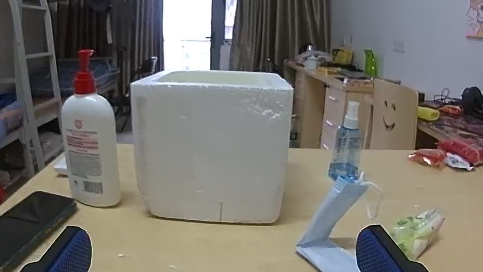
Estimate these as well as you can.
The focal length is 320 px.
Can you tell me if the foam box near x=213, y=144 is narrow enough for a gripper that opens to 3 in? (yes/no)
No.
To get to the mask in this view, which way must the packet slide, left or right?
Left.
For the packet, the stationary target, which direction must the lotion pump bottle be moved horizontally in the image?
Right.
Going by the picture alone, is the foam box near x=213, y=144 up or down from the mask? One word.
Up.
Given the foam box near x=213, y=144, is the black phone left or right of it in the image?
Left.
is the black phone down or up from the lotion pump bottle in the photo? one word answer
Down.
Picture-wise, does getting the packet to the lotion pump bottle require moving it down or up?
Up.
